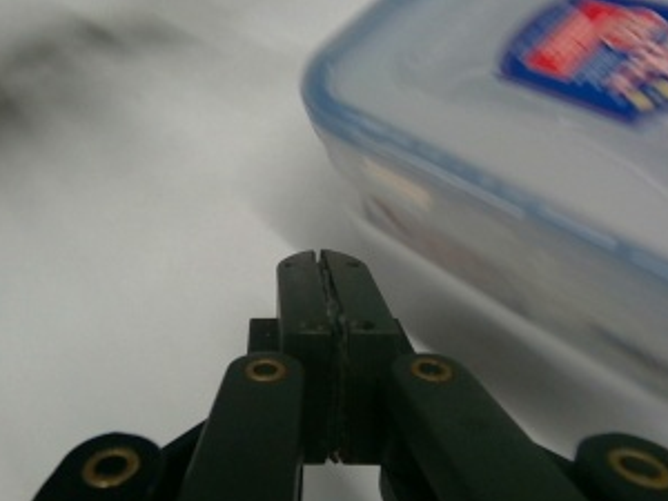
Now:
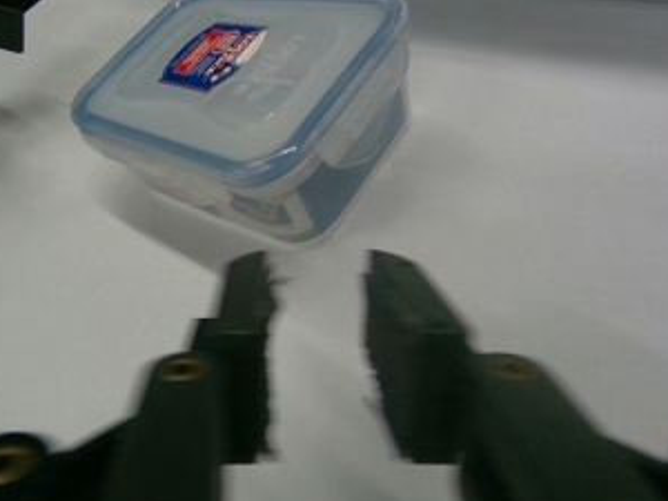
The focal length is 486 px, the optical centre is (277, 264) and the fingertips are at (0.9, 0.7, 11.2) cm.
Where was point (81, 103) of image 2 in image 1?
[315, 77]
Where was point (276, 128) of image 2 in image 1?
out of view
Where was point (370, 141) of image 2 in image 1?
out of view
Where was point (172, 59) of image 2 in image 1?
[512, 38]
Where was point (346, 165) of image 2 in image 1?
out of view
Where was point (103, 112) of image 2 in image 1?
[370, 106]
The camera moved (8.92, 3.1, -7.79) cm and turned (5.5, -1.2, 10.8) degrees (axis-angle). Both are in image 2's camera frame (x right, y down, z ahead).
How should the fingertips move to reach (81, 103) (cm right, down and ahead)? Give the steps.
Same point in image 1: (315, 77)
Lens distortion: small
Without the rotation = (315, 77) rotated by (-5.5, 1.2, -10.8) degrees = (293, 124)
Shift in x = 293 - 81 = 212 px
Pixels from centre = 293 - 277 = 16 px
Depth = (focal length * move right - pixels from centre * move ahead) / shift = (486 * 8.92 - 16 * (-7.79)) / 212 = (4335.12 - (-124.64)) / 212 = 4459.76 / 212 = 21.0 cm
Right of the camera = (x - centre x) * depth / focal length = (81 - 277) * 21.0 / 486 = -8.5 cm
Down from the camera = (y - centre y) * depth / focal length = (103 - 264) * 21.0 / 486 = -7.0 cm
Offset = (right, down, depth) - fingertips = (-8.5, -7.0, 21.0) - (0.9, 0.7, 11.2) = (-9.4, -7.7, 9.8) cm
Between the fingers? no
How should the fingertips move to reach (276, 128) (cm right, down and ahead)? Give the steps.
Same point in image 1: out of view, so can't triangulate
Depth by eye ≈ 14.9 cm
Right of the camera = (x - centre x) * depth / focal length = (276 - 277) * 14.9 / 486 = 0.0 cm
Down from the camera = (y - centre y) * depth / focal length = (128 - 264) * 14.9 / 486 = -4.2 cm
Offset = (right, down, depth) - fingertips = (0.0, -4.2, 14.9) - (0.9, 0.7, 11.2) = (-0.9, -4.9, 3.7) cm
Between the fingers? no
